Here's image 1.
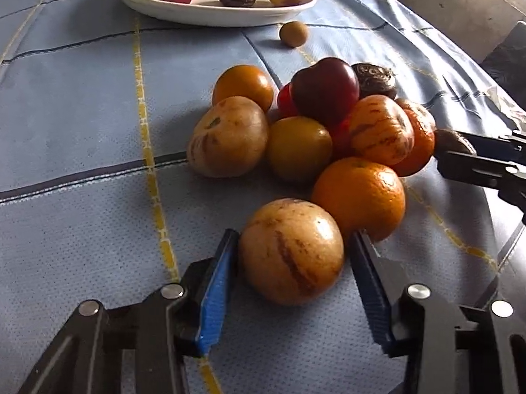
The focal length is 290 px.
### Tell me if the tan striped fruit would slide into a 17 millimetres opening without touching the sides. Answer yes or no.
No

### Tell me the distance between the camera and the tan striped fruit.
98 millimetres

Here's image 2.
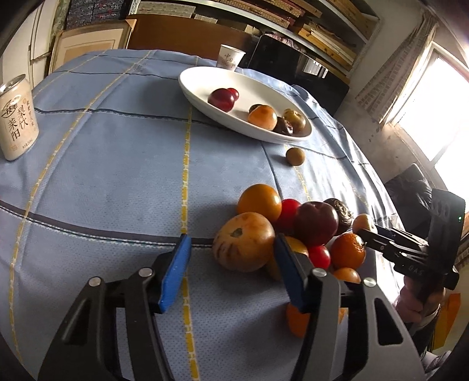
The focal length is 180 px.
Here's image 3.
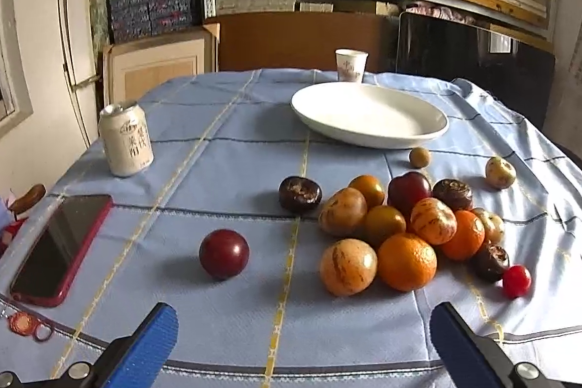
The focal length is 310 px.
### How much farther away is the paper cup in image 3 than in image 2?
230 millimetres

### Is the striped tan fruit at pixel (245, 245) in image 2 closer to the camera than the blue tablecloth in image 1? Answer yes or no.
Yes

